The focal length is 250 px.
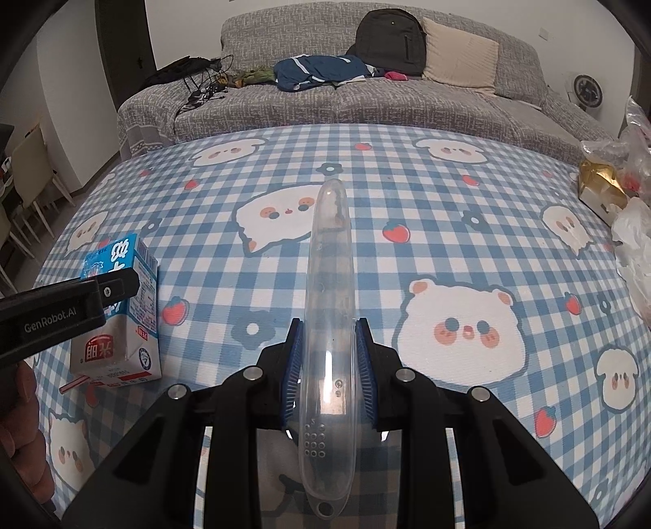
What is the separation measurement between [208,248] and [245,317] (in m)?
0.082

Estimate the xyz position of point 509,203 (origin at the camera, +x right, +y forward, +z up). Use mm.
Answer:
(207, 233, 72)

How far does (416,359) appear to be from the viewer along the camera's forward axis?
140mm

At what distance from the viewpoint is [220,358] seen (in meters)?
0.143

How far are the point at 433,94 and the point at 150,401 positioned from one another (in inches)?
40.48

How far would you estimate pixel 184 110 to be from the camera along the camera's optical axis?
0.718 m

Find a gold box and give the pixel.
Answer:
(598, 187)

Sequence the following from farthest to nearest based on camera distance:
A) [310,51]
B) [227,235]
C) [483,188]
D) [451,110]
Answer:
[310,51]
[451,110]
[483,188]
[227,235]

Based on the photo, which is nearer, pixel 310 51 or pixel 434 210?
pixel 434 210

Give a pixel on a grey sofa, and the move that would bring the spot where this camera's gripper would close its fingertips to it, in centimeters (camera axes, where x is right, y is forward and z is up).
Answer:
(366, 106), offset (10.6, 52.8, 52.5)

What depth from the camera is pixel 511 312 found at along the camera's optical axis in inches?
6.02

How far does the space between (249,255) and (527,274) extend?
0.790ft

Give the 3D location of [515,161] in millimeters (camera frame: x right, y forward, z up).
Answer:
(299, 303, 168)

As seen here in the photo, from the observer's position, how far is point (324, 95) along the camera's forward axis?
2.244 feet

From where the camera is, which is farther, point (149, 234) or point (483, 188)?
point (483, 188)

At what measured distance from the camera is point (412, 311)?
16.0 centimetres

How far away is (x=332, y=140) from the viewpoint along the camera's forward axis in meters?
0.320

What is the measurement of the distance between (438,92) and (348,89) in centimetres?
34.6

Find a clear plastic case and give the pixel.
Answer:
(328,326)

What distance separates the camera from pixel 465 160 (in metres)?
0.289
